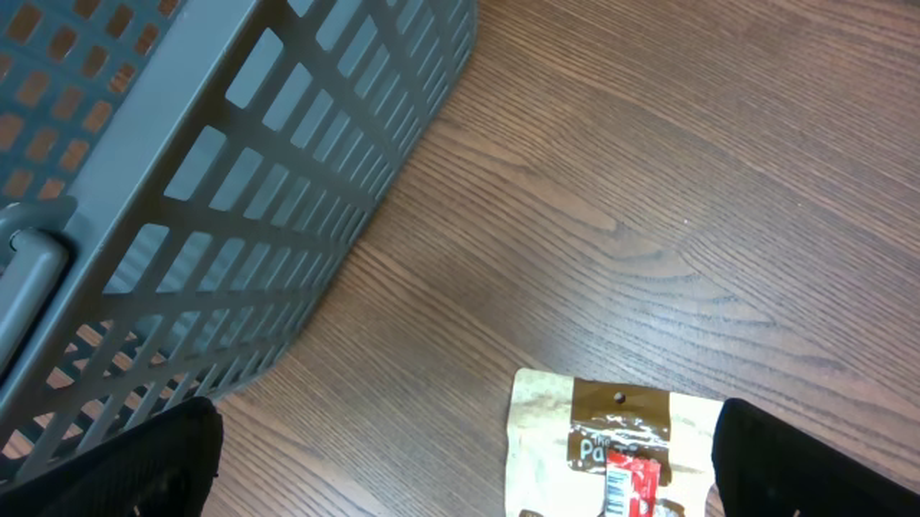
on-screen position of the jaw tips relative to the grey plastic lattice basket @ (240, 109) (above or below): below
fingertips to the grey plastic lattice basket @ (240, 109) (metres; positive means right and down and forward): [-0.072, -0.049, 0.087]
